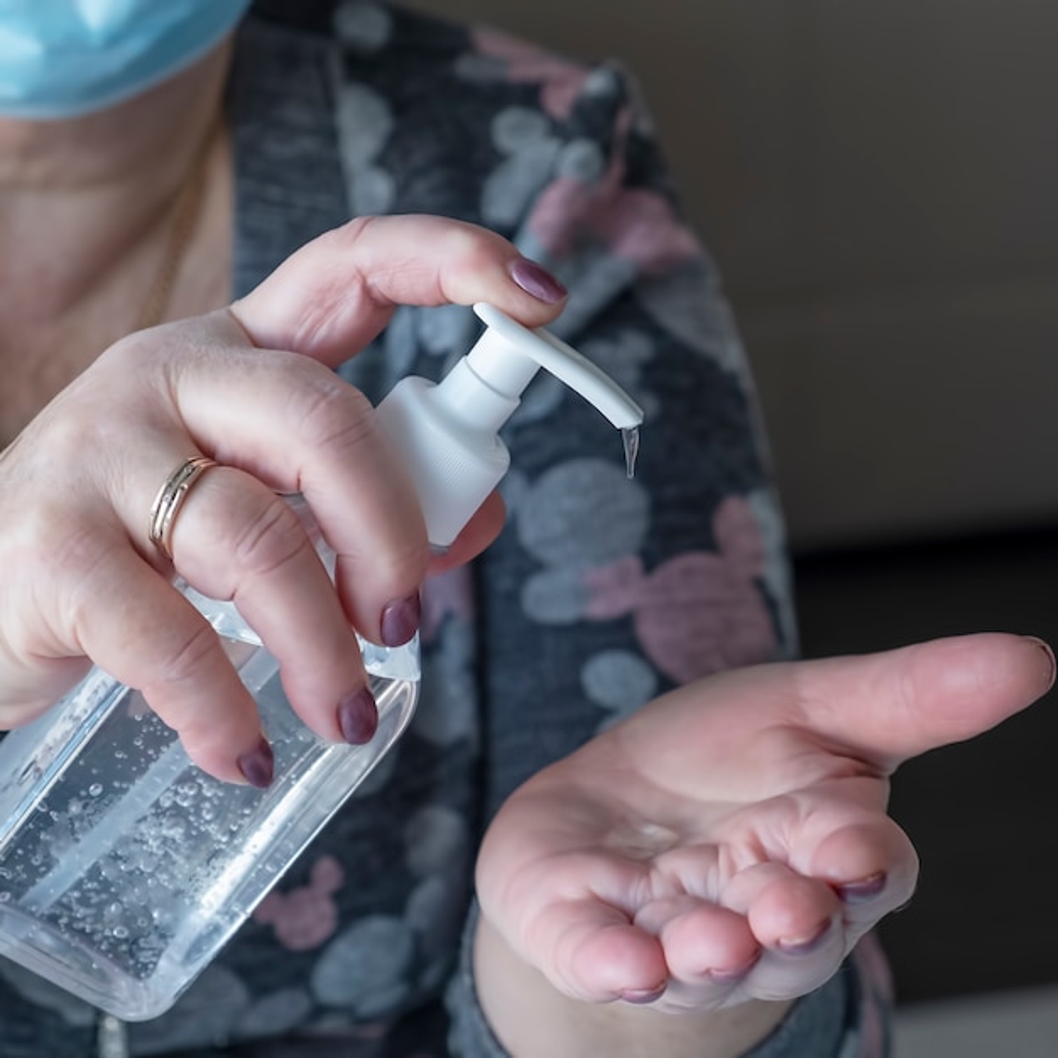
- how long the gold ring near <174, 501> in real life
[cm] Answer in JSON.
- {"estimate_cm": 2.0}
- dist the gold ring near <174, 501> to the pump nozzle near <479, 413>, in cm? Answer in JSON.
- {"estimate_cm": 6.5}
